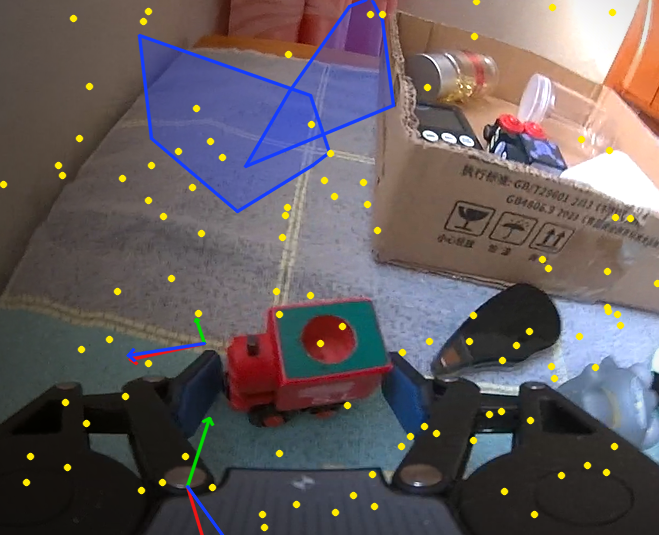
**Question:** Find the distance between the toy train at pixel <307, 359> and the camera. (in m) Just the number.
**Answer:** 0.118

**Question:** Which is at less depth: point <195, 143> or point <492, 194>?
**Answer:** point <492, 194>

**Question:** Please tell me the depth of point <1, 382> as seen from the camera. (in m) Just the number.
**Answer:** 0.129

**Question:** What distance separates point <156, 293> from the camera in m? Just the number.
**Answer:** 0.174

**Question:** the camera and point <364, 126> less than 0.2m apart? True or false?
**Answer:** False

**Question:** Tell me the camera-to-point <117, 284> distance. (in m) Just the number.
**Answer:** 0.171

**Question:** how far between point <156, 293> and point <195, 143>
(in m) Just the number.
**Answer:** 0.114

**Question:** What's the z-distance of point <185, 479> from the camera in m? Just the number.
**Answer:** 0.058

